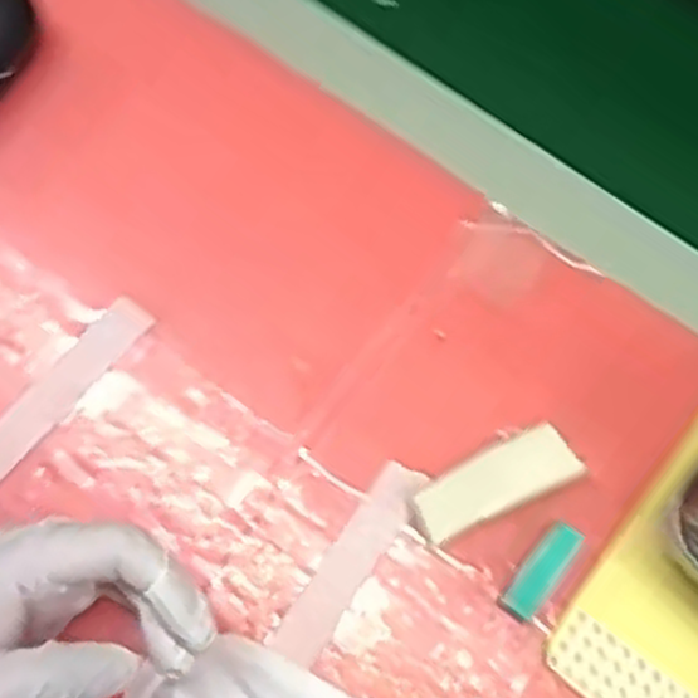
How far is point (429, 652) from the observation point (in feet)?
1.275

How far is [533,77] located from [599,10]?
71mm

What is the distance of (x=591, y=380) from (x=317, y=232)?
139mm

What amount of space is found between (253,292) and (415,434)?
0.313 feet

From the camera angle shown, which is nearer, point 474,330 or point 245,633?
point 245,633

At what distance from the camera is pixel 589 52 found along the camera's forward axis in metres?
0.812

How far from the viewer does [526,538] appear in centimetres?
40.5

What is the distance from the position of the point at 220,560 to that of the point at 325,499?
4.8cm

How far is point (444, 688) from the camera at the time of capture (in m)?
0.385

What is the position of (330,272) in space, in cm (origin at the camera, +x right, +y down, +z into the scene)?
(-0.8, -3.5, 44.4)

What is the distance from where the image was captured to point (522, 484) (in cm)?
40.4

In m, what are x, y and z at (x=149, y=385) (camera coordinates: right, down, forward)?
(-0.085, 0.015, 0.418)

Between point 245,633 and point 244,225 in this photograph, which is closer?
point 245,633

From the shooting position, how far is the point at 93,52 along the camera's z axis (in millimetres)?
476

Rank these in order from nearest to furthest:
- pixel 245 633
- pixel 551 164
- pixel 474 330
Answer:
pixel 245 633 → pixel 474 330 → pixel 551 164

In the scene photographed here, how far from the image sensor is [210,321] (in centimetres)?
43.1

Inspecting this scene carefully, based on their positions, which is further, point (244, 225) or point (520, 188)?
point (520, 188)

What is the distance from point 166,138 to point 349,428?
0.549ft

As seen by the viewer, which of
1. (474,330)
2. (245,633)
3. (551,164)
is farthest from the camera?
(551,164)

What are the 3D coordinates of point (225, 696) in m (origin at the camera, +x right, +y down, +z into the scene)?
(-0.046, 0.130, 0.372)

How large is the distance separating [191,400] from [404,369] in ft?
0.299

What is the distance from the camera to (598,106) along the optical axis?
828 mm

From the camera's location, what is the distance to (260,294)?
0.437 m
